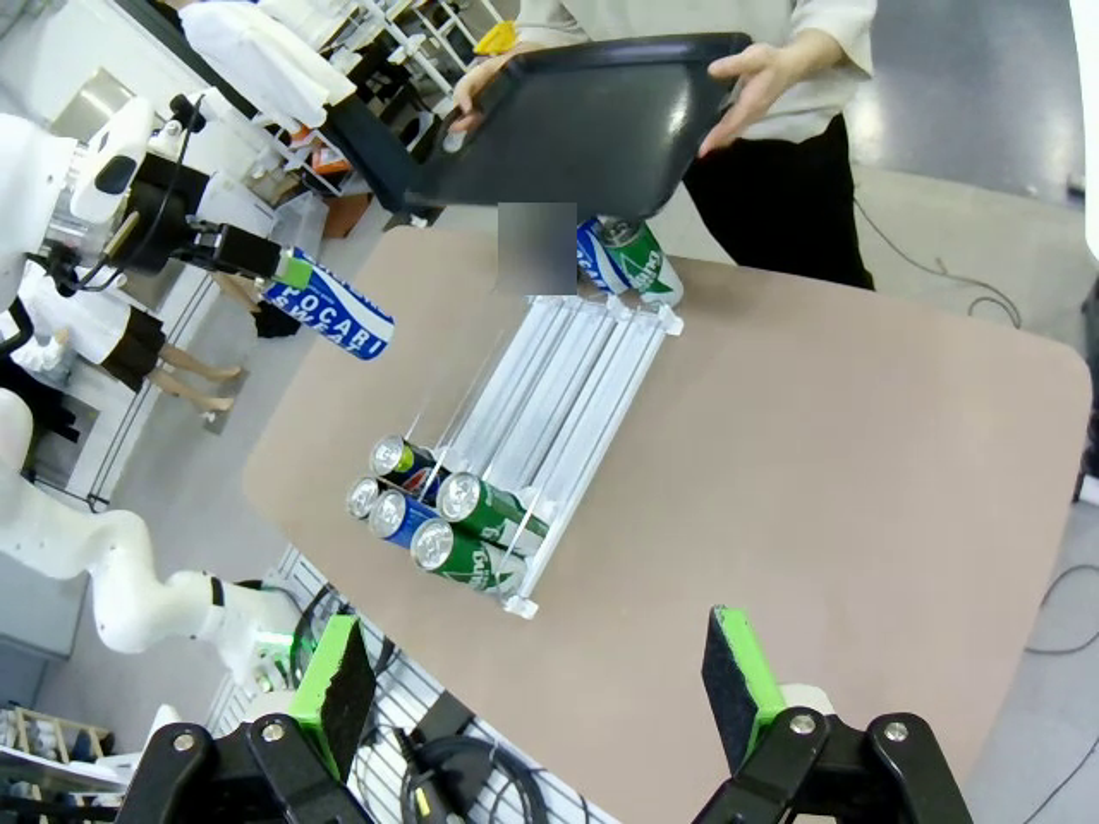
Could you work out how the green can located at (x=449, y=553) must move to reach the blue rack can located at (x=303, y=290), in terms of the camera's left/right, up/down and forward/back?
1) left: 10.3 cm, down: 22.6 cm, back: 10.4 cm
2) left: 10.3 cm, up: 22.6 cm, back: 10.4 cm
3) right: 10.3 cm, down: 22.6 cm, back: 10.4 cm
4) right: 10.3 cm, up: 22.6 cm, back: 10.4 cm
2)
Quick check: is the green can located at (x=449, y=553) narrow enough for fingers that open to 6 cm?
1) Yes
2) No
1)
